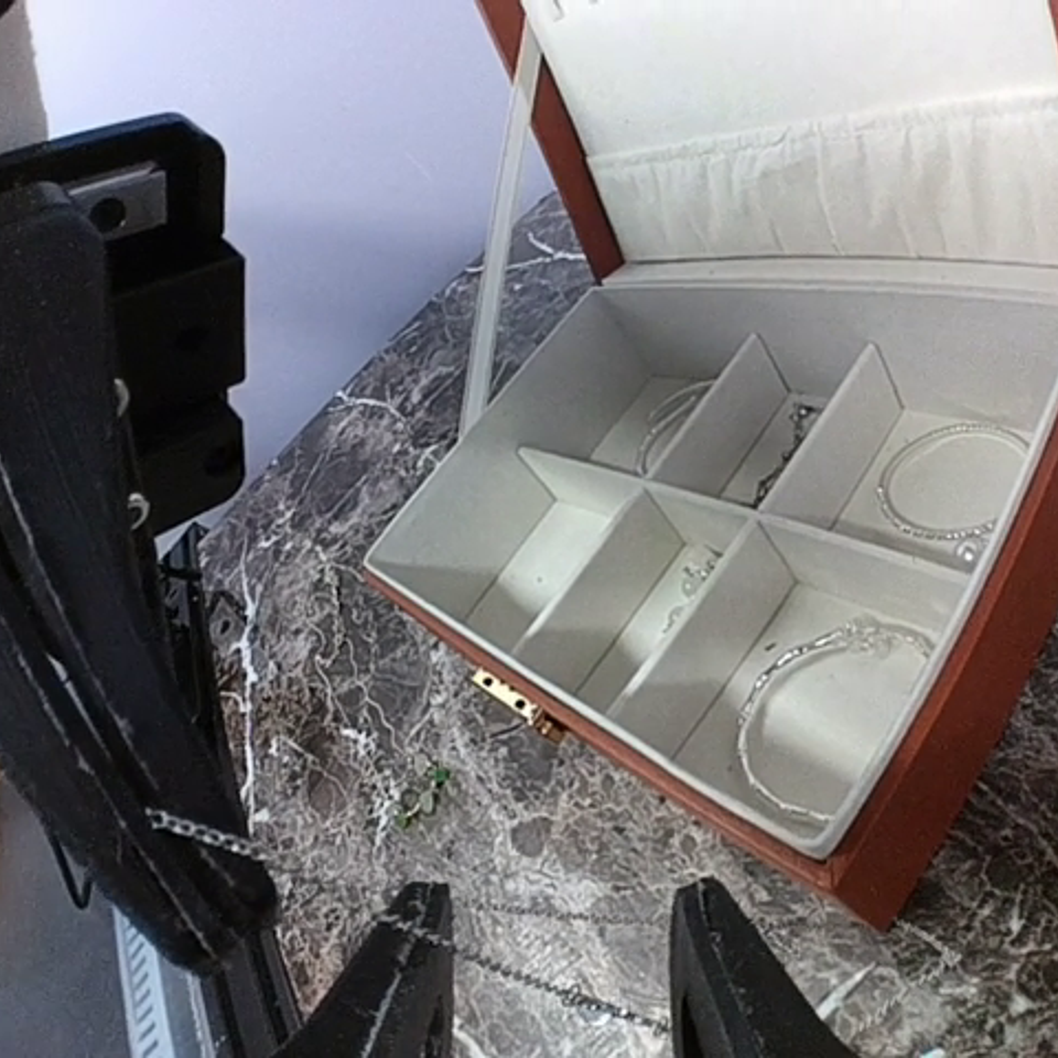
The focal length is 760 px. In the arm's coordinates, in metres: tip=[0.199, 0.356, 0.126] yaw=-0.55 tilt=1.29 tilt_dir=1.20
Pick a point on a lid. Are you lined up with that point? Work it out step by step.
Lid: pixel (715, 131)
Going straight down, the gripper lands at: (562, 913)
Error right in the image ~ 0.066 m
Error up in the image ~ 0.259 m
Image right, in the arm's axes = (cos(yaw), sin(yaw)) = (cos(-0.55), sin(-0.55)) = (0.853, -0.523)
Image up, in the arm's axes = (-sin(yaw), cos(yaw)) = (0.523, 0.853)
Move = error right * image right + error up * image up = 0.066 * (0.853, -0.523) + 0.259 * (0.523, 0.853) = (0.192, 0.186) m
New position = tip + move = (0.199, 0.356) + (0.192, 0.186) = (0.391, 0.542) m
Length of the move = sqrt(0.192**2 + 0.186**2) = 0.267 m
Lined up (within 0.02 m)? 0.267 >= 0.02, so no
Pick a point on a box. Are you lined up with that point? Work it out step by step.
Box: pixel (759, 534)
Going straight down, the gripper lands at: (562, 913)
Error right in the image ~ 0.020 m
Error up in the image ~ 0.132 m
Image right, in the arm's axes = (cos(yaw), sin(yaw)) = (cos(-0.55), sin(-0.55)) = (0.853, -0.523)
Image up, in the arm's axes = (-sin(yaw), cos(yaw)) = (0.523, 0.853)
Move = error right * image right + error up * image up = 0.020 * (0.853, -0.523) + 0.132 * (0.523, 0.853) = (0.086, 0.102) m
New position = tip + move = (0.199, 0.356) + (0.086, 0.102) = (0.285, 0.458) m
Length of the move = sqrt(0.086**2 + 0.102**2) = 0.133 m
Lined up (within 0.02 m)? 0.133 >= 0.02, so no
